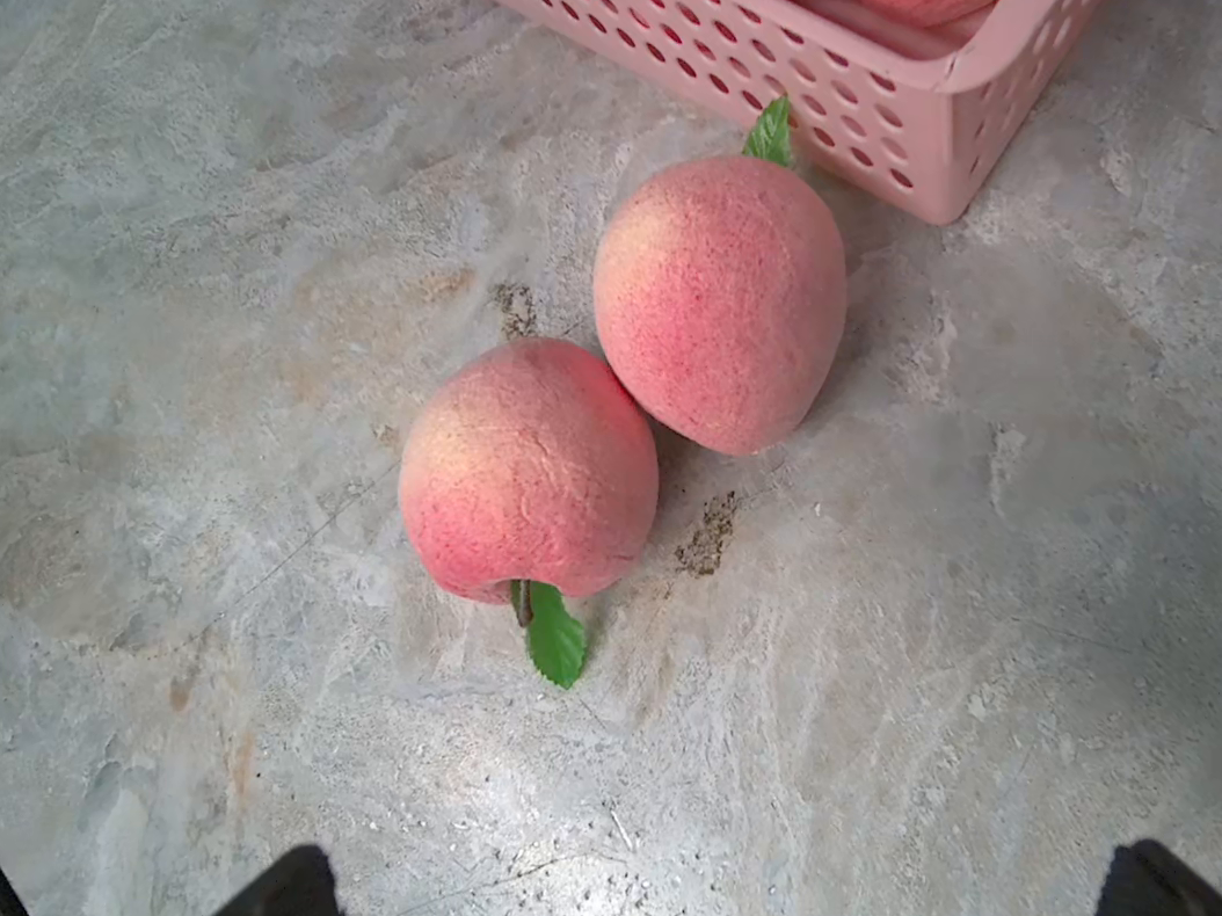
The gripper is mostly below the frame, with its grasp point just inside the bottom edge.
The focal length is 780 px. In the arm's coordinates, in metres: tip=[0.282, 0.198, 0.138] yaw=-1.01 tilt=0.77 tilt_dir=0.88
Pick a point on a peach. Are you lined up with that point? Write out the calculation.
Peach: at (721, 267)
Spot straight below the gripper: (846, 764)
Offset right in the image ≈ -0.019 m
Offset up in the image ≈ 0.117 m
Image right, in the arm's axes = (cos(yaw), sin(yaw)) = (cos(-1.01), sin(-1.01)) = (0.532, -0.847)
Image up, in the arm's axes = (-sin(yaw), cos(yaw)) = (0.847, 0.532)
Move = offset right × image right + offset up × image up = -0.019 × (0.532, -0.847) + 0.117 × (0.847, 0.532) = (0.089, 0.078) m
New position = tip + move = (0.282, 0.198) + (0.089, 0.078) = (0.371, 0.276) m
Length of the move = √(0.089² + 0.078²) = 0.118 m
Lined up (within 0.02 m)? 0.118 ≥ 0.02, so no
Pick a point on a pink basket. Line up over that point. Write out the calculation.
Pink basket: at (914, 103)
Spot straight below the gripper: (846, 764)
Offset right in the image ≈ 0.030 m
Offset up in the image ≈ 0.150 m
Image right, in the arm's axes = (cos(yaw), sin(yaw)) = (cos(-1.01), sin(-1.01)) = (0.532, -0.847)
Image up, in the arm's axes = (-sin(yaw), cos(yaw)) = (0.847, 0.532)
Move = offset right × image right + offset up × image up = 0.030 × (0.532, -0.847) + 0.150 × (0.847, 0.532) = (0.143, 0.054) m
New position = tip + move = (0.282, 0.198) + (0.143, 0.054) = (0.425, 0.252) m
Length of the move = √(0.143² + 0.054²) = 0.153 m
Lined up already (within 0.02 m)? 0.153 ≥ 0.02, so no
